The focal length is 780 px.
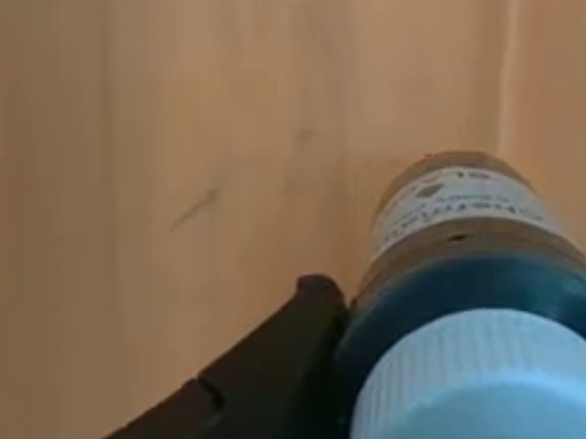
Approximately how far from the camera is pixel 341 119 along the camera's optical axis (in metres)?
0.178

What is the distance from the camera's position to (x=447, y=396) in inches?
2.61

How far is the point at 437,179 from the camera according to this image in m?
0.118

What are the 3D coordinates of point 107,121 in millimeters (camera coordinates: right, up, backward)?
(-39, 21, -175)

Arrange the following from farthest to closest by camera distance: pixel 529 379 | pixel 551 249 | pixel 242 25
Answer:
pixel 242 25
pixel 551 249
pixel 529 379

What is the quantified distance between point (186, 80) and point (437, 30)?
0.190 feet

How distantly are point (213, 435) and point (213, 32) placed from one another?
12.3 centimetres

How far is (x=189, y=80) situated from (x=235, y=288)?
4.7cm

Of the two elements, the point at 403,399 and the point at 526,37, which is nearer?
the point at 403,399

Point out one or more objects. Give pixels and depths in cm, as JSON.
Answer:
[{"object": "white cap", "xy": [505, 432], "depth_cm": 6.6}]

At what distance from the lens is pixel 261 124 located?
17.7 cm

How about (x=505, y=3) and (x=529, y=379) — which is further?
(x=505, y=3)

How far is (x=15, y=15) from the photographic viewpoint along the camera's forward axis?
17.2 cm

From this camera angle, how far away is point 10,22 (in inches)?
6.77

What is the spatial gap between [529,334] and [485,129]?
11.5 cm

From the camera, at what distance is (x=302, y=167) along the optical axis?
179 mm

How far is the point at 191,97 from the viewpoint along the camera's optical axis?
0.176 meters

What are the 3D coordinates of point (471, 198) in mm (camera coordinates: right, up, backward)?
(24, 3, -104)
